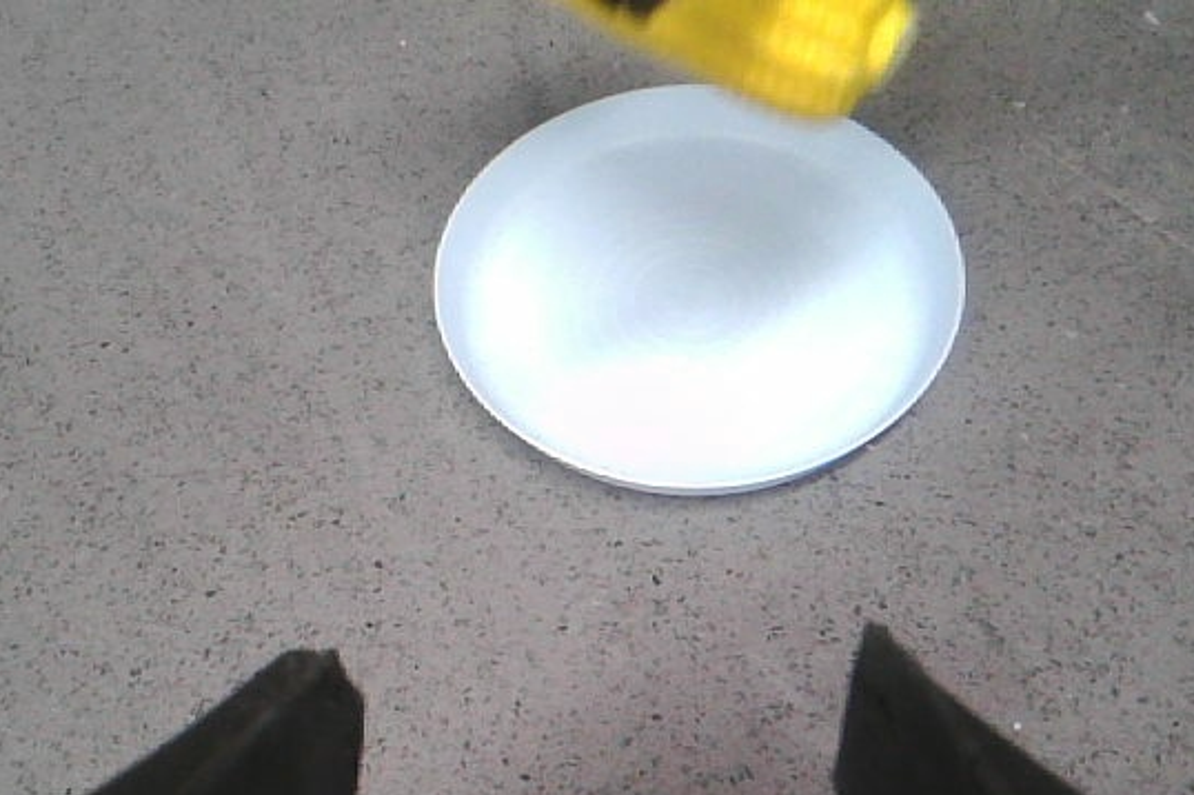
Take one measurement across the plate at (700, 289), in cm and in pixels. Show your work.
Real span ≈ 18.0 cm
Opposite edges: (444, 236), (948, 351)
Span in the image = √((948 - 444)² + (351 - 236)²) = 517 px
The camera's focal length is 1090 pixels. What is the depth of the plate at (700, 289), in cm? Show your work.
Distance = focal length × real span / span in the image = 1090 × 18.0 / 517 = 37.9 cm
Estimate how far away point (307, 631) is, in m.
0.339
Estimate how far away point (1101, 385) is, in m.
0.366
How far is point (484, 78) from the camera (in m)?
0.468
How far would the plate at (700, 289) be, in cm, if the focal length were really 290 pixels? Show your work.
Distance = focal length × real span / span in the image = 290 × 18.0 / 517 = 10.1 cm
